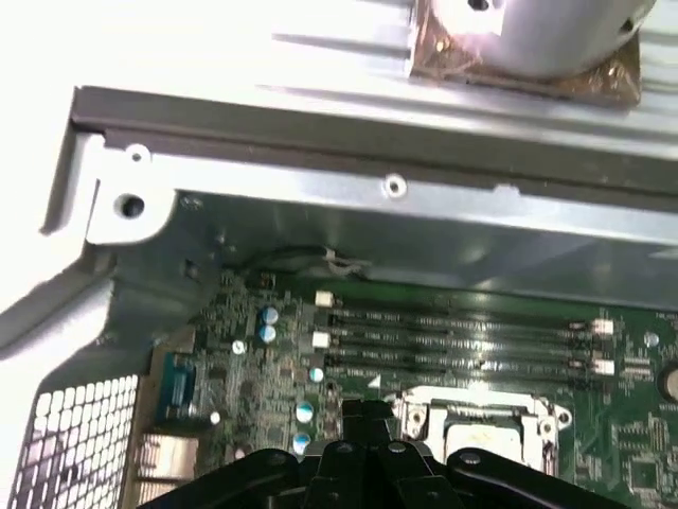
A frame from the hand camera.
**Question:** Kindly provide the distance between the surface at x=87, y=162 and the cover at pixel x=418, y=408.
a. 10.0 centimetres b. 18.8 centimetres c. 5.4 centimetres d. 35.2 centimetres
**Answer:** b. 18.8 centimetres

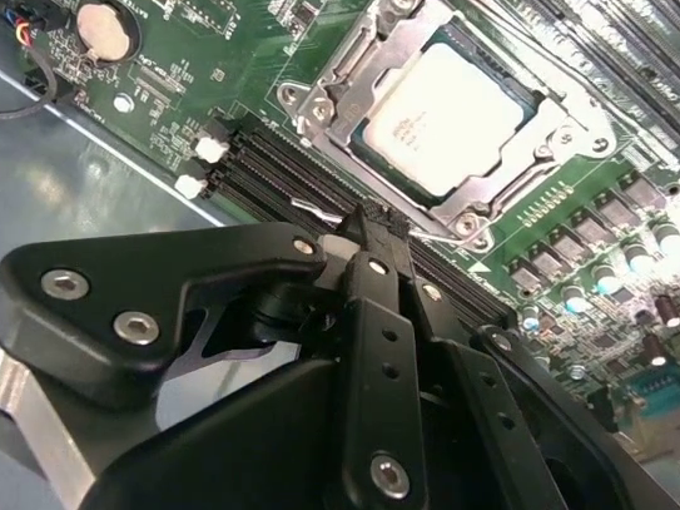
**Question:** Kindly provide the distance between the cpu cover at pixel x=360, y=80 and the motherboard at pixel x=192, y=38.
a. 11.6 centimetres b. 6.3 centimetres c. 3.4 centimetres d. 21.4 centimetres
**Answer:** b. 6.3 centimetres

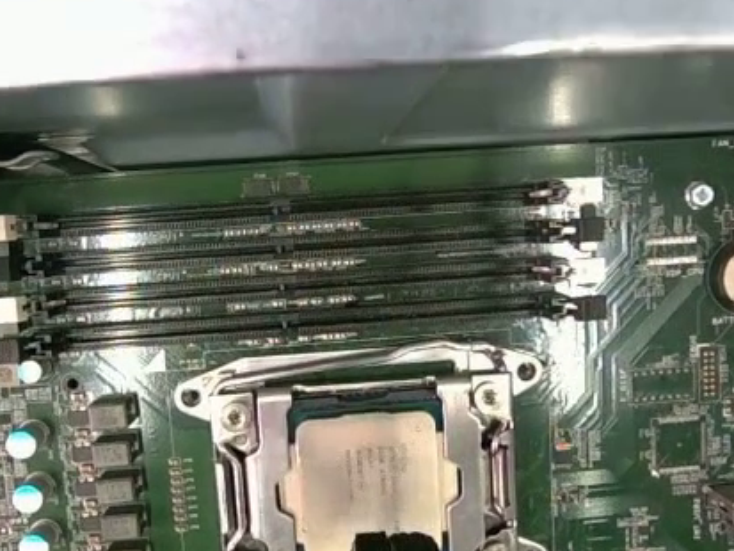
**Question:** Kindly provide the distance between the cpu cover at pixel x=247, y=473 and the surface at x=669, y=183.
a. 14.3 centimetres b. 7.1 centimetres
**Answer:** a. 14.3 centimetres

